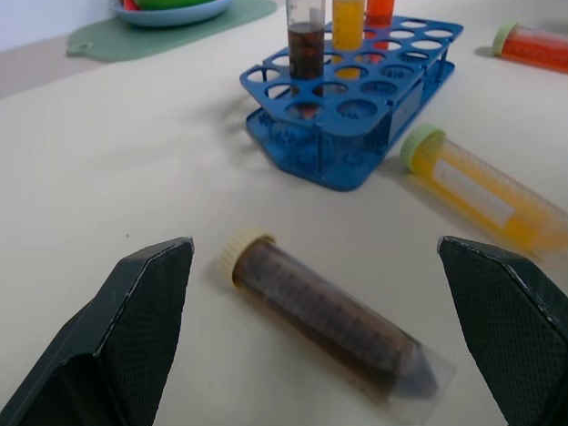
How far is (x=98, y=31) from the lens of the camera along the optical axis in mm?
565

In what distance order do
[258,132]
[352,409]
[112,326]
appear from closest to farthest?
[112,326]
[352,409]
[258,132]

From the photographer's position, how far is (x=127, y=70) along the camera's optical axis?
17.44 inches

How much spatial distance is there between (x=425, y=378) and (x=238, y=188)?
0.169m

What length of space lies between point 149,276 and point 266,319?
116 mm

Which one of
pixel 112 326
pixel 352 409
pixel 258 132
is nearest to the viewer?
pixel 112 326

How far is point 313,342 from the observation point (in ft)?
0.512

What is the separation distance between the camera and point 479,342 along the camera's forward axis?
0.268ft

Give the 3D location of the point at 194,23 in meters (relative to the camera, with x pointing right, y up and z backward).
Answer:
(-0.137, 0.291, -0.551)

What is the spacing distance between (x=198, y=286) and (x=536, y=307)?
16.3cm

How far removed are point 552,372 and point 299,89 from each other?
0.249 m

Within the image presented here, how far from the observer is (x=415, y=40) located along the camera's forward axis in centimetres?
33.2

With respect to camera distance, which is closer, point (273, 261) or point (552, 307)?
point (552, 307)

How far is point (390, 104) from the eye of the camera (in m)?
0.250

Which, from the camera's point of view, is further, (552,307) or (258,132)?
(258,132)

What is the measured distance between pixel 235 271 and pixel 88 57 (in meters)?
0.460

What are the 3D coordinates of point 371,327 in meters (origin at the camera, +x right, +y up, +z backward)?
(0.036, -0.048, -0.150)

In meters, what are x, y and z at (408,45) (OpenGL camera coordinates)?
(0.111, 0.151, -0.323)

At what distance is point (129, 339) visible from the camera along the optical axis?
6.5cm

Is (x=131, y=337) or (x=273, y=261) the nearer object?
(x=131, y=337)

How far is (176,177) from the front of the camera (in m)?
0.273

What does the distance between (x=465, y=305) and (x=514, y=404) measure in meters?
0.024

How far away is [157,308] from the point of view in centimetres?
7.6
